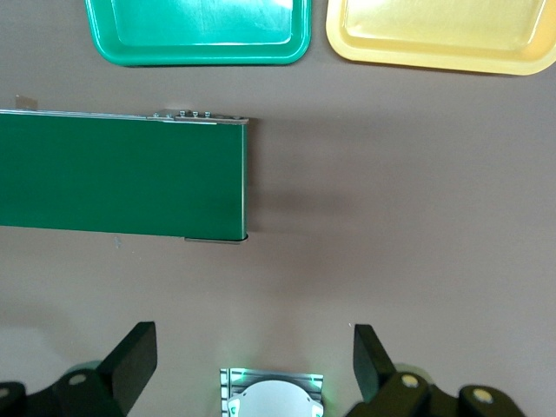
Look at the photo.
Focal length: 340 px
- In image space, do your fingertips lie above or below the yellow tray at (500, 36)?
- Below.
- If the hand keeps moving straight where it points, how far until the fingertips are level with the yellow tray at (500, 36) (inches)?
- Approx. 10in.
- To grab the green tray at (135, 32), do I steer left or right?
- Left.
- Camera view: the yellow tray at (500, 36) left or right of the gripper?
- Right.
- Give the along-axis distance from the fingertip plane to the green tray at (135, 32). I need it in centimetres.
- Approx. 27cm.
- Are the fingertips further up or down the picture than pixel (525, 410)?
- Up.
